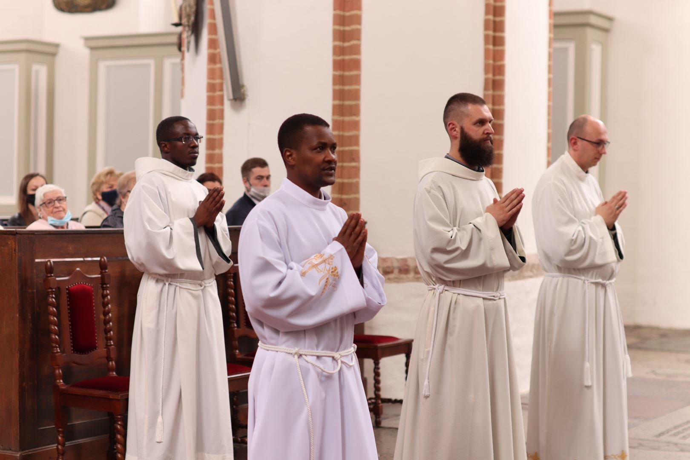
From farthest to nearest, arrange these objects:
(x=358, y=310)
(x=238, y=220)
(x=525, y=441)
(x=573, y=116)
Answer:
(x=573, y=116), (x=238, y=220), (x=525, y=441), (x=358, y=310)

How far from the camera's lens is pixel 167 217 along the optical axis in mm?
4672

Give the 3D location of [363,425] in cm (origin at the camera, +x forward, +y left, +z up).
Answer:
(311, -7, -68)

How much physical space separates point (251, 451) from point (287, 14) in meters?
4.72

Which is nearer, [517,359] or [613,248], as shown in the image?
[613,248]

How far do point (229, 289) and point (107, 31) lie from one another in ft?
26.9

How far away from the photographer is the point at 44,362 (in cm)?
488

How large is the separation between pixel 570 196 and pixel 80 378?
3.00m

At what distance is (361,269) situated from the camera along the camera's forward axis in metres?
3.14

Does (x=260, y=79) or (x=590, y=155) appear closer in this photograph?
(x=590, y=155)

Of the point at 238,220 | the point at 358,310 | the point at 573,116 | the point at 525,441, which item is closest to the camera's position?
the point at 358,310

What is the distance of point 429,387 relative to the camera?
4.14 meters

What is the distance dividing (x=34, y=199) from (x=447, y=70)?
358cm

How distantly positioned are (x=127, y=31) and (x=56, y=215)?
7166mm

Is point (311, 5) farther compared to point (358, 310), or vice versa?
point (311, 5)

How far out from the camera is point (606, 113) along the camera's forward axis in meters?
11.8

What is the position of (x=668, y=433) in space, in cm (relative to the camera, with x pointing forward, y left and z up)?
(607, -221, -139)

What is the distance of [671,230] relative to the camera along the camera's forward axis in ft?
37.8

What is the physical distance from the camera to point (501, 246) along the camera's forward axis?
13.3ft

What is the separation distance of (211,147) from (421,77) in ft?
6.21

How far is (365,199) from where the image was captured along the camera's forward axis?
6.93 m

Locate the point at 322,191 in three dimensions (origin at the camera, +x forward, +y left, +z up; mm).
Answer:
(3209, 82, 140)

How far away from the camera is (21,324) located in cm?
477
